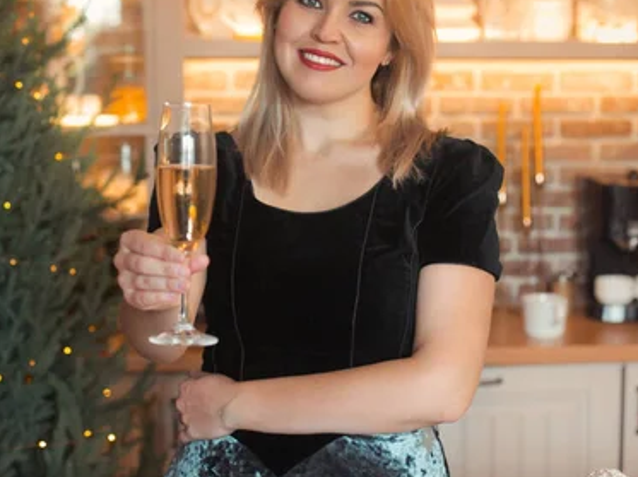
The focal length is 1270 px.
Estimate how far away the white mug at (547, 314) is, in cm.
335.5
